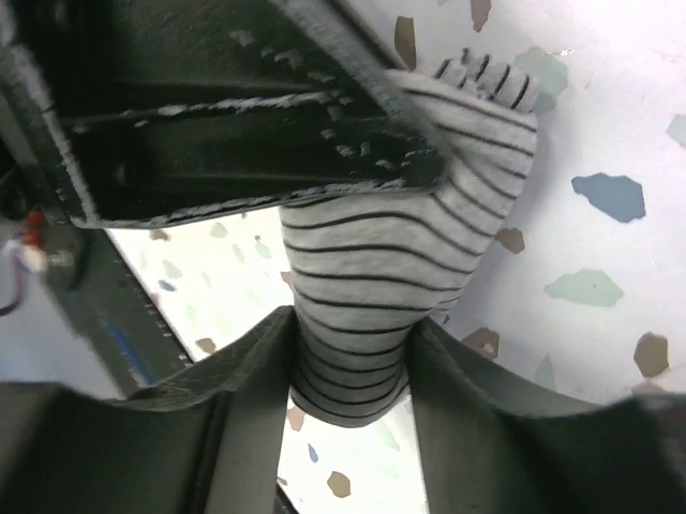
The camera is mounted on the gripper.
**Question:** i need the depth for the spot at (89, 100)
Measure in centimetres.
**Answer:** around 7.0 centimeters

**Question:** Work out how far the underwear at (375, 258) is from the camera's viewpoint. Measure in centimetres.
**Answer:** around 10.4 centimeters

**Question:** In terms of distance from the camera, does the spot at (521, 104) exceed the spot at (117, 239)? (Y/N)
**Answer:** N

